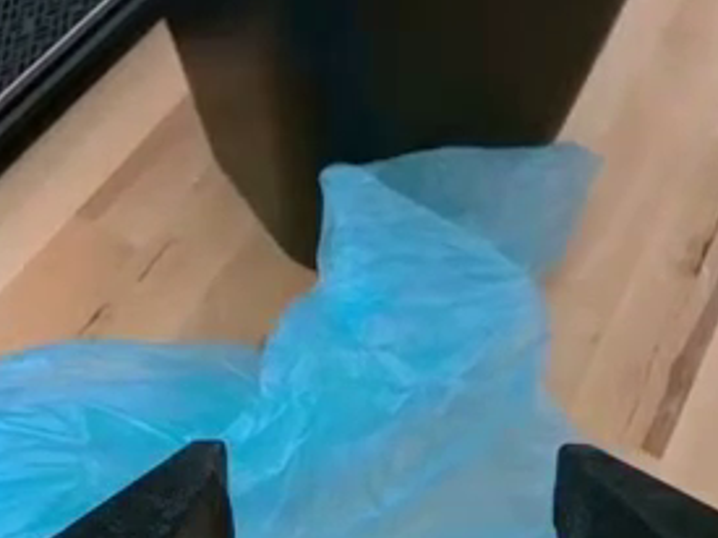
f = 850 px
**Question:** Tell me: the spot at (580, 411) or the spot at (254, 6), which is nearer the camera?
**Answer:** the spot at (254, 6)

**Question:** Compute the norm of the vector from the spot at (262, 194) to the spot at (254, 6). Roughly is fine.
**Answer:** 5 inches

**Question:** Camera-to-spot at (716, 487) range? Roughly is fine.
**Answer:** 14 inches

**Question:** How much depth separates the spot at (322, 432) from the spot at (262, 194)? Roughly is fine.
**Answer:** 5 inches

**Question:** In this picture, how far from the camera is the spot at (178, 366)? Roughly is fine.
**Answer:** 11 inches

